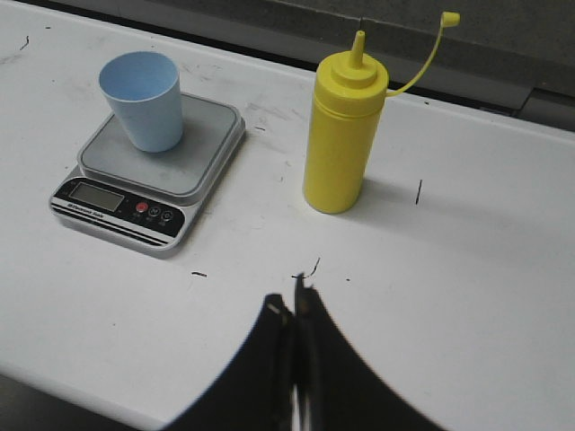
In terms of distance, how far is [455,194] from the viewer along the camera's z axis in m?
0.51

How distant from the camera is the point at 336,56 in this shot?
0.37m

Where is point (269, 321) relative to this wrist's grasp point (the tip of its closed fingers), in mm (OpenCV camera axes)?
(-6, -7, -22)

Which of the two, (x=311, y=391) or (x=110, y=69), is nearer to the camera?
(x=311, y=391)

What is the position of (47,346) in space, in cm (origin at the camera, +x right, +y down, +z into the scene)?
(-20.9, 12.4, 39.3)

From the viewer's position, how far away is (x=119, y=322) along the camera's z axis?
0.41m

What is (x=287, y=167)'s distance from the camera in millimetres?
523

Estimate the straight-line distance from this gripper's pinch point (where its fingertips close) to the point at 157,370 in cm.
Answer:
31.1

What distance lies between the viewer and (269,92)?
598 millimetres

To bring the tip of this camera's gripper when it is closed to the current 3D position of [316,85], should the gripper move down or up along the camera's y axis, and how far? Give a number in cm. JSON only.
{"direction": "up", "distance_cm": 13.0}

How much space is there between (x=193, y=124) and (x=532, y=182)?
39.9 cm

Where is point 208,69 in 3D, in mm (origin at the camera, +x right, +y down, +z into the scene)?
(-106, -190, 622)

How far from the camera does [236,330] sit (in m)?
0.41

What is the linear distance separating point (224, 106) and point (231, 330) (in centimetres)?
26.3

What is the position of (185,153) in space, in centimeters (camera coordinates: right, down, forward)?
(-10.8, -5.5, 48.0)

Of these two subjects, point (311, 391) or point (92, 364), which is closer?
point (311, 391)

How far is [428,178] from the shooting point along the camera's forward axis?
1.710ft

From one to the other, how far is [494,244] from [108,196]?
408mm

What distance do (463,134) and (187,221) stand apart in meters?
0.36

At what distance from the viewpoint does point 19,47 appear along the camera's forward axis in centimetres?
63.9

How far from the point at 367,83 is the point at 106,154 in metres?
0.29

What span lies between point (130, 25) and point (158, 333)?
0.49m

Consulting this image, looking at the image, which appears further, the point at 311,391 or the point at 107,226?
the point at 107,226

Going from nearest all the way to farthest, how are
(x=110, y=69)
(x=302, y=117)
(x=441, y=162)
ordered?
1. (x=110, y=69)
2. (x=441, y=162)
3. (x=302, y=117)

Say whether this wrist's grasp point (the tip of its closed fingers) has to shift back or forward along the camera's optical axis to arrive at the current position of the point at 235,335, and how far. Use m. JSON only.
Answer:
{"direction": "forward", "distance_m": 0.288}

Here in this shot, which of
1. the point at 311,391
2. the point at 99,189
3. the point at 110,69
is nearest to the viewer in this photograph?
the point at 311,391

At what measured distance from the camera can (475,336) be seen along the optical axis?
41.1 cm
